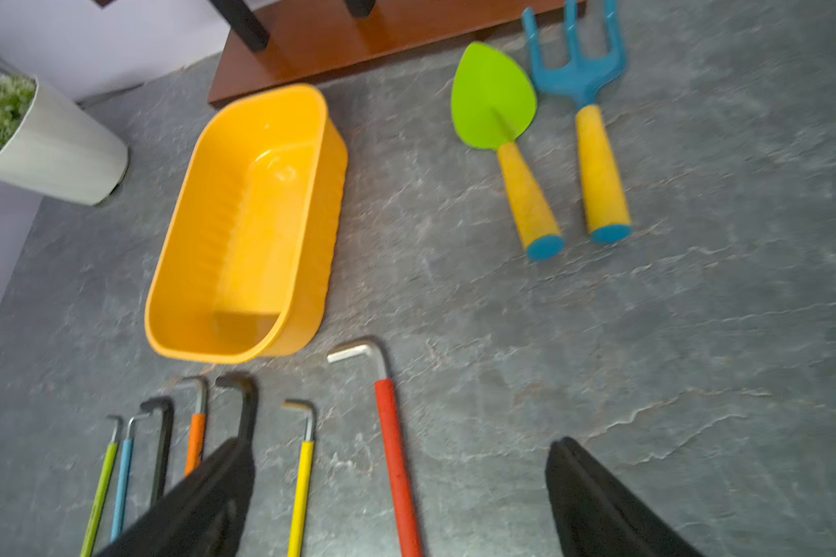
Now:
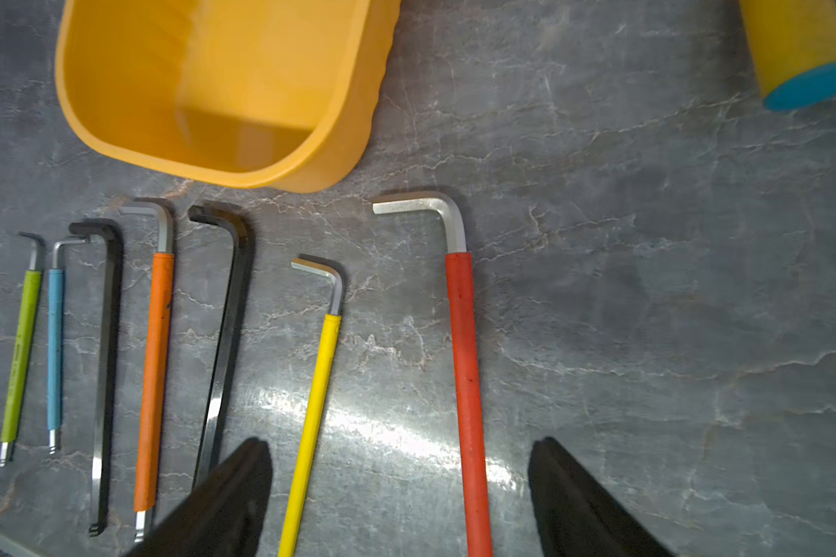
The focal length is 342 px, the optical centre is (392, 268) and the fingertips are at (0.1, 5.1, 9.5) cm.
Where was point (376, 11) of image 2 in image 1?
[312, 237]
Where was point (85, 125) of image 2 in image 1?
[156, 338]
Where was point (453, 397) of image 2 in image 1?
[391, 492]
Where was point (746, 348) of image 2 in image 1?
[583, 418]
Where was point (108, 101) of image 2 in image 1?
[171, 319]
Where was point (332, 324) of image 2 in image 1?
[307, 448]
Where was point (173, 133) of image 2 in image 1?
[208, 332]
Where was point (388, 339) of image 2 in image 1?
[347, 454]
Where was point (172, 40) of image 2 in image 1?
[210, 274]
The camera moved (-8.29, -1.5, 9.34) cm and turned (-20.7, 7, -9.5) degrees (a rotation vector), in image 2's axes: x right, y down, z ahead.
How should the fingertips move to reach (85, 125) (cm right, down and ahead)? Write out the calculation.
Same point in image 1: (156, 338)
Lens distortion: small, but non-square pixels can throw off triangulation
Estimated depth: about 17.1 cm
Right of the camera: about -15.4 cm
Down from the camera: about -6.7 cm
Offset = (right, down, depth) - fingertips = (-15.4, -6.7, 17.1) - (0.1, 5.1, 9.5) = (-15.5, -11.8, 7.6) cm
Is that point where the fingertips would close? no
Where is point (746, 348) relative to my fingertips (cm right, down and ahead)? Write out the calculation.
Same point in image 1: (583, 418)
Lens distortion: small
Without the rotation = (583, 418) rotated by (20.7, -7, 9.5) degrees = (503, 304)
Parallax in x = 503 - 746 = -243 px
Pixels from centre = 503 - 392 = 111 px
Depth = (focal length * move right - pixels from centre * move ahead) / parallax = (342 * (-8.29) - 111 * 9.34) / (-243) = (-2835.18 - 1036.74) / (-243) = -3871.92 / (-243) = 15.9 cm
Right of the camera: about 16.5 cm
Down from the camera: about 3.5 cm
Offset = (right, down, depth) - fingertips = (16.5, 3.5, 15.9) - (0.1, 5.1, 9.5) = (16.4, -1.6, 6.4) cm
Is that point where the fingertips would close? no
